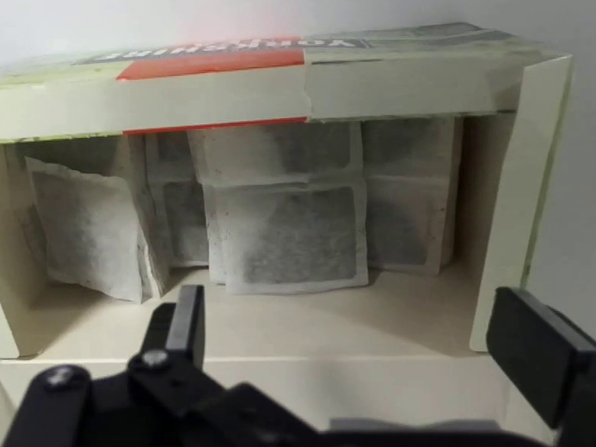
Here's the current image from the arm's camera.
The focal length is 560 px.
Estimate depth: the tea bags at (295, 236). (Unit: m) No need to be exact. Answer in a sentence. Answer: From where the picture was taken, the tea bags at (295, 236) is about 0.28 m away.
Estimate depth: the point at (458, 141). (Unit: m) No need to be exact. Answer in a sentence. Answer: From where the picture was taken, the point at (458, 141) is about 0.27 m away.
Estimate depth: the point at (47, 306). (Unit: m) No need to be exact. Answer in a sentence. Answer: From where the picture was taken, the point at (47, 306) is about 0.29 m away.
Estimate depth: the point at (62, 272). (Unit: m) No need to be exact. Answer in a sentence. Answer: From where the picture was taken, the point at (62, 272) is about 0.29 m away.
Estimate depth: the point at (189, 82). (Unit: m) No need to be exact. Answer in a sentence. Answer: From where the picture was taken, the point at (189, 82) is about 0.19 m away.
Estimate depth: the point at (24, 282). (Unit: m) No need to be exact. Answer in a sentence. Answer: From where the picture was taken, the point at (24, 282) is about 0.27 m away.
